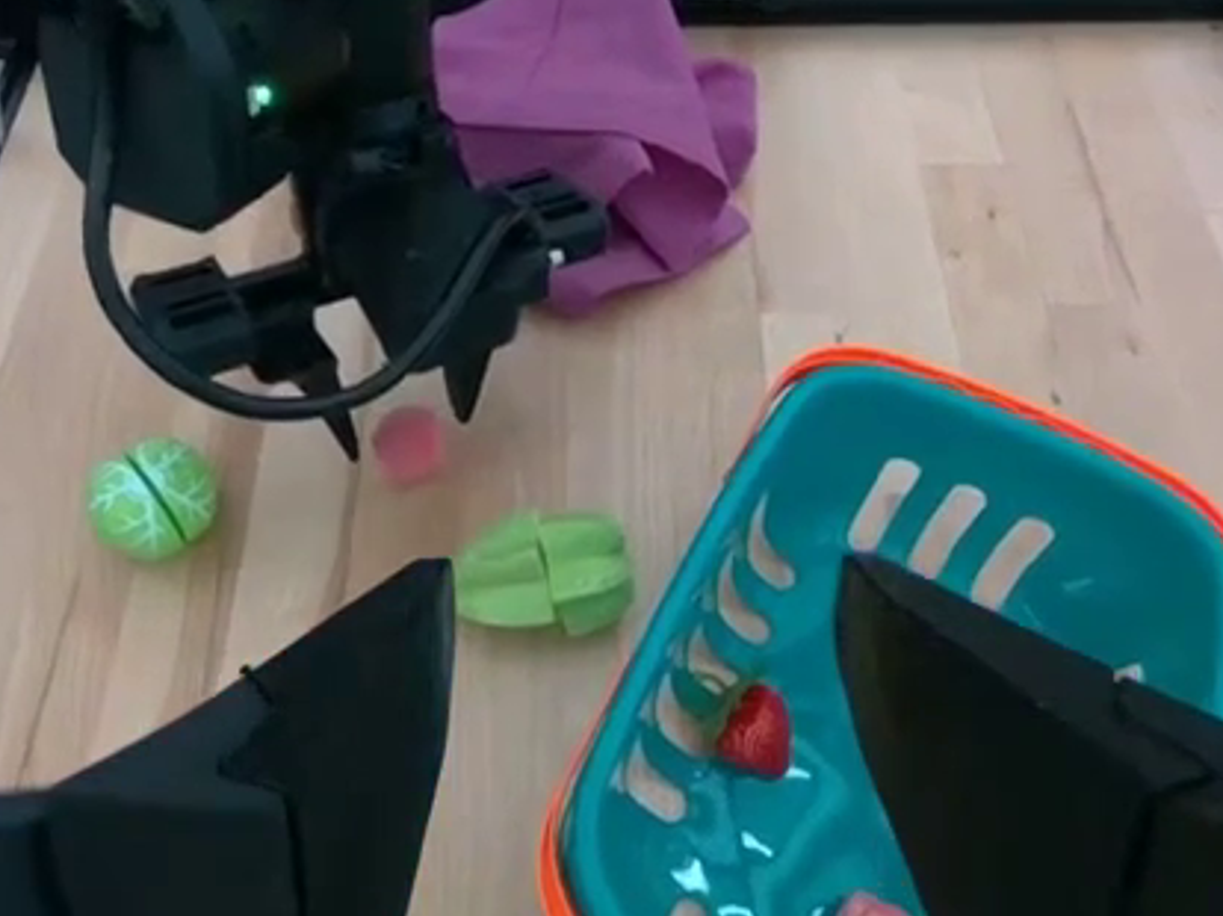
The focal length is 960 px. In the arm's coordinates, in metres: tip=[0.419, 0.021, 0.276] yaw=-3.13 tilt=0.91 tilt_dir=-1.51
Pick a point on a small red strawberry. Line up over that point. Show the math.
Small red strawberry: pixel (754, 734)
Where the gripper would land: (622, 847)
Offset right in the image ≈ 0.051 m
Offset up in the image ≈ 0.047 m
Image right, in the arm's axes = (cos(yaw), sin(yaw)) = (cos(-3.13), sin(-3.13)) = (-1.000, -0.012)
Image up, in the arm's axes = (-sin(yaw), cos(yaw)) = (0.012, -1.000)
Move = offset right * image right + offset up * image up = 0.051 * (-1.000, -0.012) + 0.047 * (0.012, -1.000) = (-0.050, -0.048) m
Target = tip + move = (0.419, 0.021) + (-0.050, -0.048) = (0.369, -0.027) m
Distance to move = sqrt((-0.050)^2 + (-0.048)^2) = 0.069 m
Lined up already (within 0.02 m)? 0.069 >= 0.02, so no
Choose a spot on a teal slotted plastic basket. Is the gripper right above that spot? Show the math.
Teal slotted plastic basket: pixel (1062, 554)
Where the gripper would land: (622, 847)
Offset right in the image ≈ 0.170 m
Offset up in the image ≈ 0.109 m
Image right, in the arm's axes = (cos(yaw), sin(yaw)) = (cos(-3.13), sin(-3.13)) = (-1.000, -0.012)
Image up, in the arm's axes = (-sin(yaw), cos(yaw)) = (0.012, -1.000)
Move = offset right * image right + offset up * image up = 0.170 * (-1.000, -0.012) + 0.109 * (0.012, -1.000) = (-0.169, -0.111) m
Target = tip + move = (0.419, 0.021) + (-0.169, -0.111) = (0.250, -0.090) m
Distance to move = sqrt((-0.169)^2 + (-0.111)^2) = 0.202 m
Lined up (within 0.02 m)? 0.202 >= 0.02, so no
